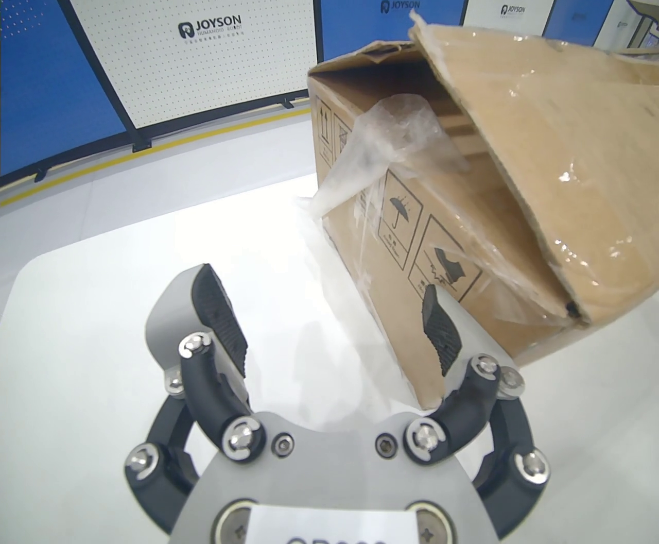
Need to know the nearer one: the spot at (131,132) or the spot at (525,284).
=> The spot at (525,284)
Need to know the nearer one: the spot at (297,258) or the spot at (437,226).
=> The spot at (437,226)
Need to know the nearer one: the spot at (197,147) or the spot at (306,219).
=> The spot at (306,219)
